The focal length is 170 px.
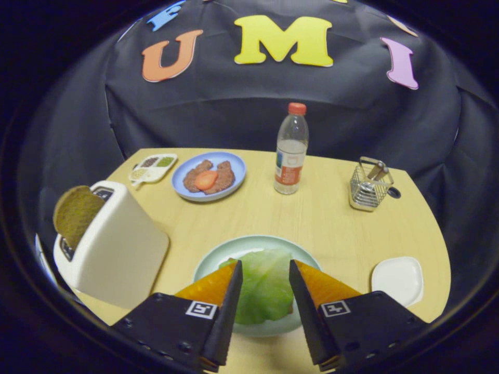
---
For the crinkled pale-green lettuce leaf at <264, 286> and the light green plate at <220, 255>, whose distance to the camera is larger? the light green plate
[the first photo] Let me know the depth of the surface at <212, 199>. about 0.379 metres
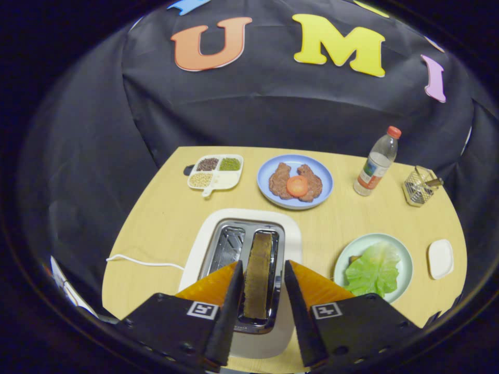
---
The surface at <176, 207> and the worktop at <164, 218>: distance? about 0.049 metres
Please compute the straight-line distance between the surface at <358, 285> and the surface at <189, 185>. about 0.493 metres
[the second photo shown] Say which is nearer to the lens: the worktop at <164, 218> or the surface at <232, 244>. the surface at <232, 244>
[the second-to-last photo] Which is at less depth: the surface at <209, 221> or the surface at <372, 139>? the surface at <209, 221>
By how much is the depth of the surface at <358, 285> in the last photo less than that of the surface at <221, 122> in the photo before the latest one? 0.441 metres
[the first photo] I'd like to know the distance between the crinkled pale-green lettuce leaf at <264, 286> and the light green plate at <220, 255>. about 0.101 metres
